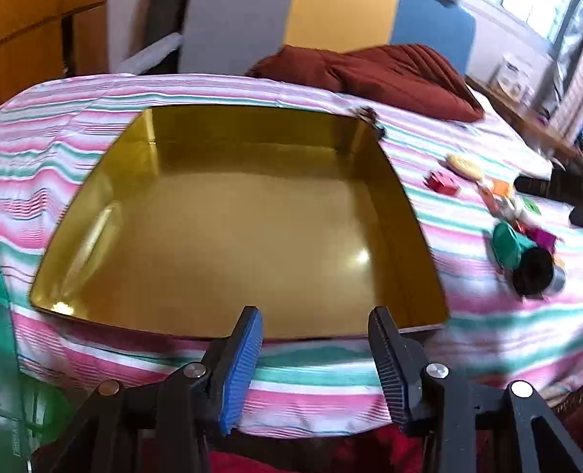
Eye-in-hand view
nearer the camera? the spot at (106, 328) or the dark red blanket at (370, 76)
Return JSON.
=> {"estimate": "spot at (106, 328)"}
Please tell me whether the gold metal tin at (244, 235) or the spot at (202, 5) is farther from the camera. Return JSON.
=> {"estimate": "spot at (202, 5)"}
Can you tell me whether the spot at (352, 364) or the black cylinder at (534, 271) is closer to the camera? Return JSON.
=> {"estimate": "spot at (352, 364)"}
